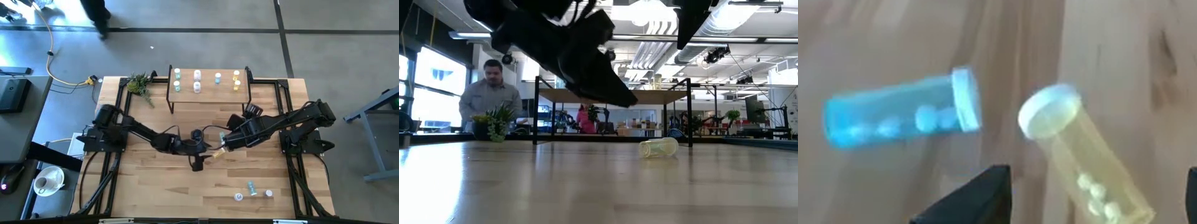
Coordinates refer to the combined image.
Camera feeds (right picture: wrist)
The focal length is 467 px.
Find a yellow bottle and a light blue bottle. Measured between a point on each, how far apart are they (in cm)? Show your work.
Yellow bottle: pixel (1087, 165), depth: about 19.2 cm
Light blue bottle: pixel (902, 112), depth: about 20.0 cm
Offset across the image: about 8.2 cm
Depth offset = 20.0 - 19.2 = 0.8 cm
Total distance = sqrt(offset across the image^2 + depth offset^2) = sqrt(8.2^2 + 0.8^2) = 8.2 cm
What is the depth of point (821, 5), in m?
0.264
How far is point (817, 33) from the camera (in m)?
0.250
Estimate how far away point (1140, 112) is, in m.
0.208
